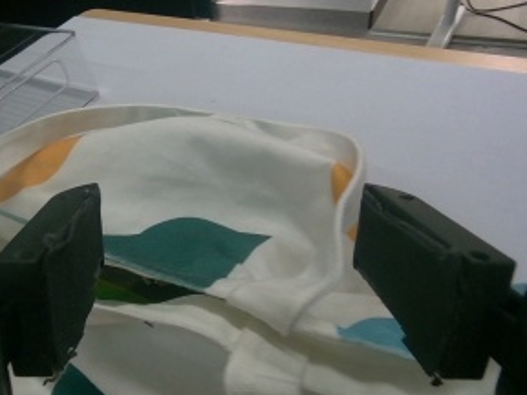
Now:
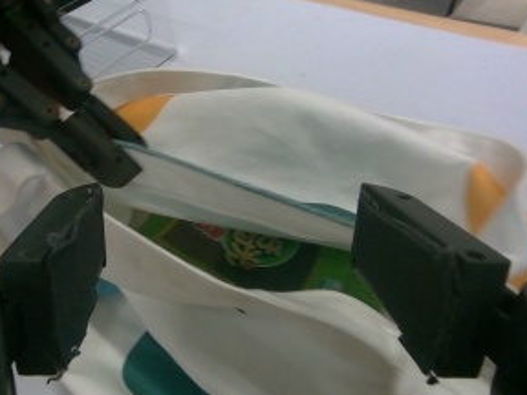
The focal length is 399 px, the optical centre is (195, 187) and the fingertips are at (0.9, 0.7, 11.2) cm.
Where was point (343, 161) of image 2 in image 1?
[235, 176]
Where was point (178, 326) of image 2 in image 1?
[92, 347]
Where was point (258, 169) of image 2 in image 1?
[163, 193]
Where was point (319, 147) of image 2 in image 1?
[212, 166]
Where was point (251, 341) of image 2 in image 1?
[156, 350]
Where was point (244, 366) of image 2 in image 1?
[154, 376]
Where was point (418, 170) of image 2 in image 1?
[295, 176]
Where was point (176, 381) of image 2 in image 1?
out of view
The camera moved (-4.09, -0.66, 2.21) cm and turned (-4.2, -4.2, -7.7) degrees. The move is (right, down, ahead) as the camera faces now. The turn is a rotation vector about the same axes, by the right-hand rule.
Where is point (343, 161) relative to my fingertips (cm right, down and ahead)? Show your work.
Same point in image 1: (235, 176)
Lens distortion: small
With the camera's turn undone = (235, 176) rotated by (4.2, 4.2, 7.7) degrees = (268, 154)
Shift in x = 268 - 343 = -75 px
Pixels from centre = 268 - 195 = 73 px
Depth = (focal length * move right - pixels from centre * move ahead) / shift = (399 * (-4.09) - 73 * 2.21) / (-75) = (-1631.91 - 161.33) / (-75) = -1793.24 / (-75) = 23.9 cm
Right of the camera = (x - centre x) * depth / focal length = (343 - 195) * 23.9 / 399 = 8.9 cm
Down from the camera = (y - centre y) * depth / focal length = (161 - 187) * 23.9 / 399 = -1.6 cm
Offset = (right, down, depth) - fingertips = (8.9, -1.6, 23.9) - (0.9, 0.7, 11.2) = (8.0, -2.3, 12.7) cm
Would closing now pinch that exact spot? no
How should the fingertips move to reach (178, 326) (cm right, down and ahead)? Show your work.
Same point in image 1: (92, 347)
Lens distortion: small
With the camera's turn undone = (92, 347) rotated by (4.2, 4.2, 7.7) degrees = (107, 299)
Shift in x = 107 - 178 = -71 px
Pixels from centre = 107 - 195 = -88 px
Depth = (focal length * move right - pixels from centre * move ahead) / shift = (399 * (-4.09) - (-88) * 2.21) / (-71) = (-1631.91 - (-194.48)) / (-71) = -1437.43 / (-71) = 20.2 cm
Right of the camera = (x - centre x) * depth / focal length = (178 - 195) * 20.2 / 399 = -0.9 cm
Down from the camera = (y - centre y) * depth / focal length = (326 - 187) * 20.2 / 399 = 7.0 cm
Offset = (right, down, depth) - fingertips = (-0.9, 7.0, 20.2) - (0.9, 0.7, 11.2) = (-1.8, 6.3, 9.0) cm
Would closing now pinch that exact spot? no
